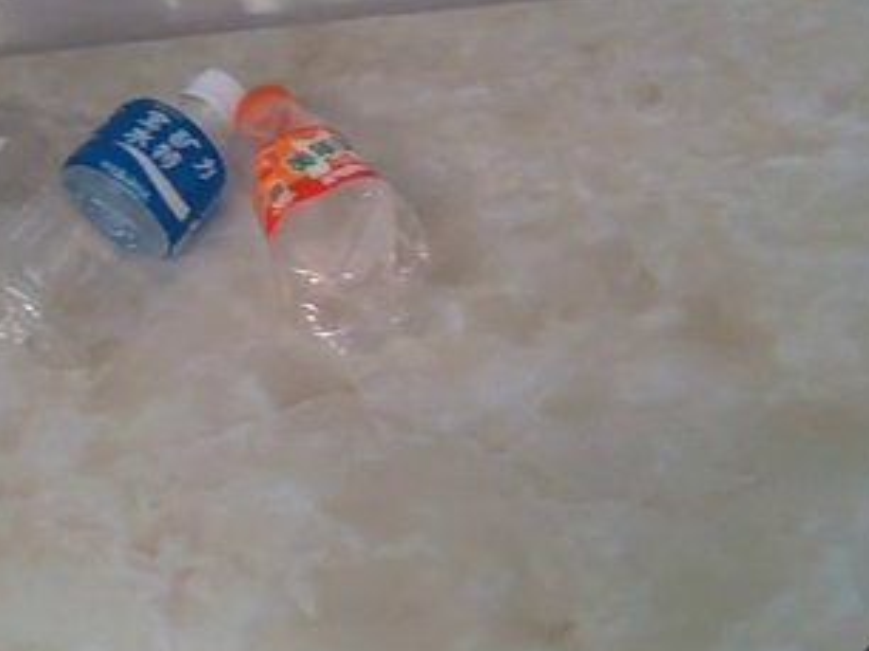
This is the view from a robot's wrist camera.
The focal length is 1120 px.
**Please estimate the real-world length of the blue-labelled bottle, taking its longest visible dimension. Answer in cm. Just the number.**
9.7

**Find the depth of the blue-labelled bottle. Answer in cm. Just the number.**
48.6

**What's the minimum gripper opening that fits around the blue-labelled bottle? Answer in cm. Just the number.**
6.2

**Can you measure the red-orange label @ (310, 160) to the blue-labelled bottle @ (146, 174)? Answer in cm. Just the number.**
7.9

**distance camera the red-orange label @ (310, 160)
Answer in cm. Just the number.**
45.3

